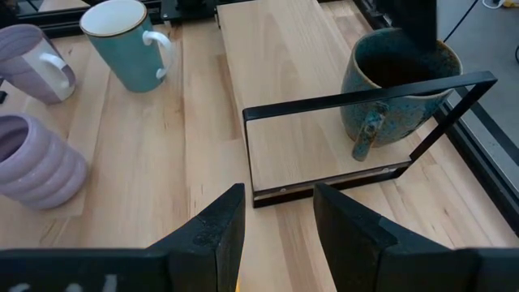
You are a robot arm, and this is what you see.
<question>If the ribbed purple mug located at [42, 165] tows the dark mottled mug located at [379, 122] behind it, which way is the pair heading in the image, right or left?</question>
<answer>Left.</answer>
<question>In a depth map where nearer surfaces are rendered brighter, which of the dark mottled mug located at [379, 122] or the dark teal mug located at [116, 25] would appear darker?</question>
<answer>The dark teal mug.</answer>
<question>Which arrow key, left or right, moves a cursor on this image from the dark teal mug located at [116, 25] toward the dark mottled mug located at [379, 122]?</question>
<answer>Right.</answer>
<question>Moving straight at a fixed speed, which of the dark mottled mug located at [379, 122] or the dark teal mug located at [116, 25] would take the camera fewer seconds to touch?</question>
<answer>The dark mottled mug.</answer>
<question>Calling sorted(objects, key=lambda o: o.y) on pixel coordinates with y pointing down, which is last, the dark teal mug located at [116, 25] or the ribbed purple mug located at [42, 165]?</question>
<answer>The ribbed purple mug.</answer>
